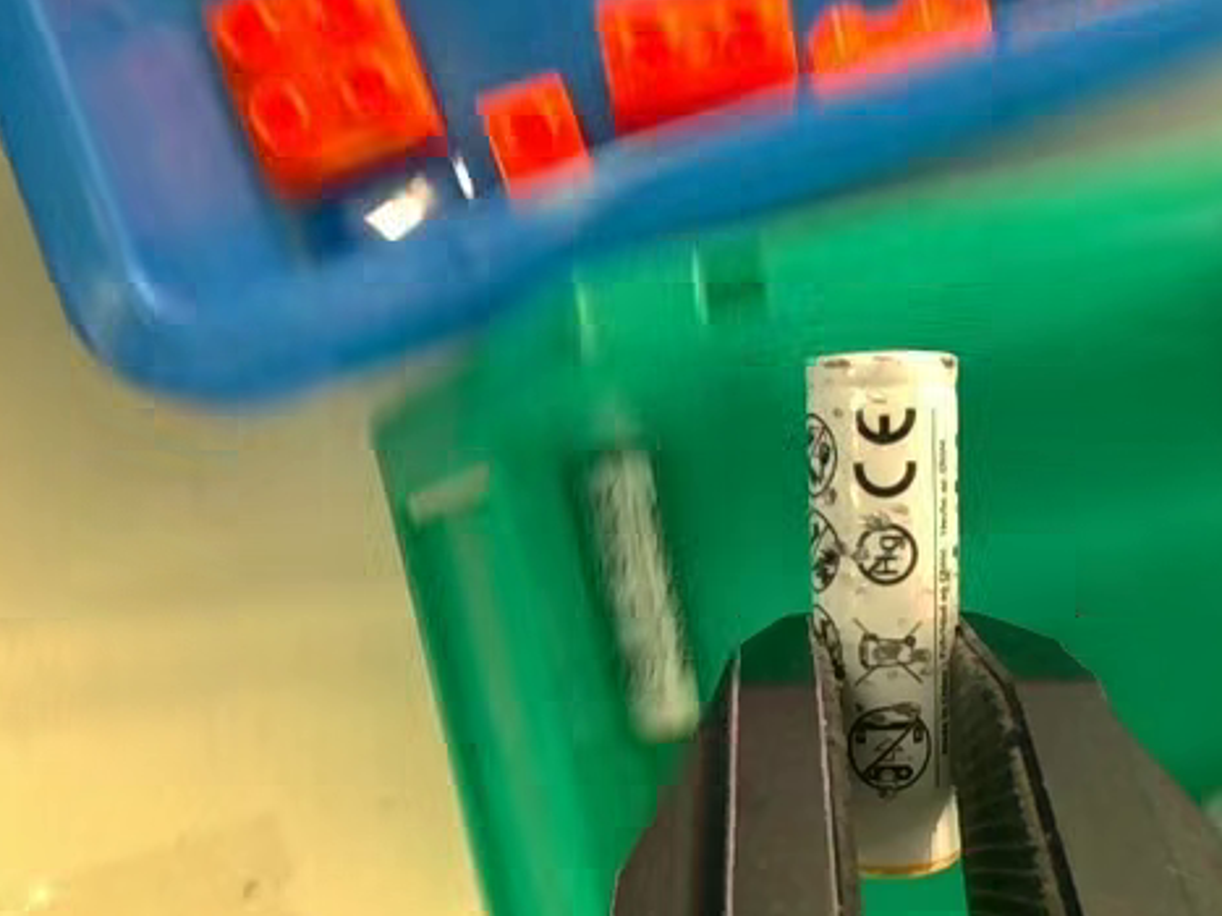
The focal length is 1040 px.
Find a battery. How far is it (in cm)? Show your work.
Location: (885, 603)
Edges: (883, 352), (883, 875)
Apparent size = 875 - 352 = 523 px
Real size ≈ 4.8 cm
Distance from the camera = focal length × real size / apparent size = 1040 × 4.8 / 523 = 9.5 cm
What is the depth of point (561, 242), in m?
0.121
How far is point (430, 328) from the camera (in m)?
0.126
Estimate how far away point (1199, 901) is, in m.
0.061
